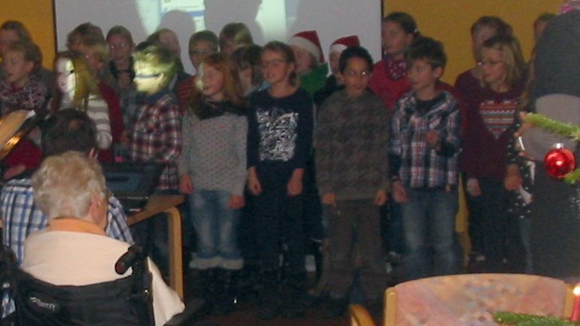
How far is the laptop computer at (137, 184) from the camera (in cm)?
512.9
